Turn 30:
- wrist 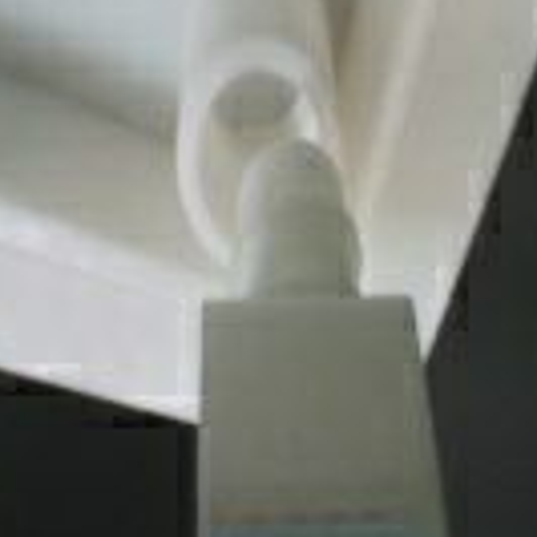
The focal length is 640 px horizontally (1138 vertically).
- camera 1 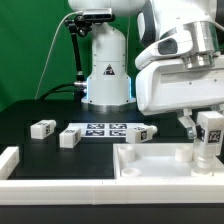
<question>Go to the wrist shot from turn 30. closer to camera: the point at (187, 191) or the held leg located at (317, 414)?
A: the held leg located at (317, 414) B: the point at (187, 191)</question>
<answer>A</answer>
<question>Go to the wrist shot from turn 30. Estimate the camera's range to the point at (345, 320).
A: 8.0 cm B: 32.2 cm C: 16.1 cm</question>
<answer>A</answer>
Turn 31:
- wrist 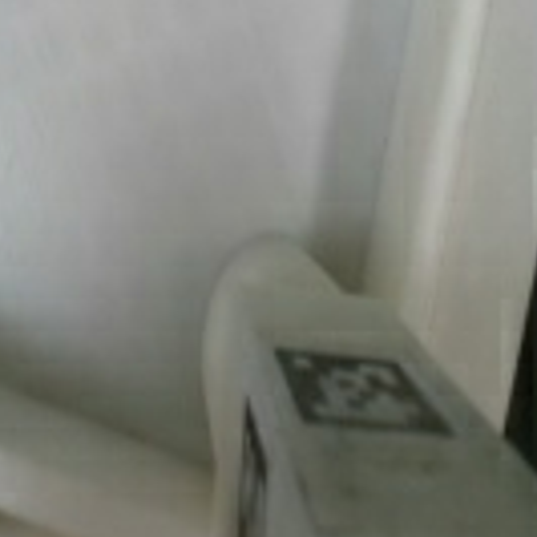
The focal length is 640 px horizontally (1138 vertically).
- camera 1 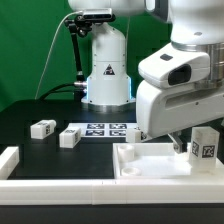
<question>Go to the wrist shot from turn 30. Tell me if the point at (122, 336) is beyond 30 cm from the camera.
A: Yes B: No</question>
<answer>B</answer>
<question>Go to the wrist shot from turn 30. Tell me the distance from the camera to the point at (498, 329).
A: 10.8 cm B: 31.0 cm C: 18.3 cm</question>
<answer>C</answer>
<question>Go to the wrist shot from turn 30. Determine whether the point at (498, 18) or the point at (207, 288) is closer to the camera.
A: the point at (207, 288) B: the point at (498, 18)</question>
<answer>B</answer>
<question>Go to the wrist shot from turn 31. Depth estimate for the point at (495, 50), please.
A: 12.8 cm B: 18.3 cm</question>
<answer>A</answer>
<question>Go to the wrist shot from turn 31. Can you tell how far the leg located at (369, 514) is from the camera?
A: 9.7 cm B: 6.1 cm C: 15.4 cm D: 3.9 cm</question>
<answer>B</answer>
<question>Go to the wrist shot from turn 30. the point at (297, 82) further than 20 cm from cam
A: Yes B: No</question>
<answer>B</answer>
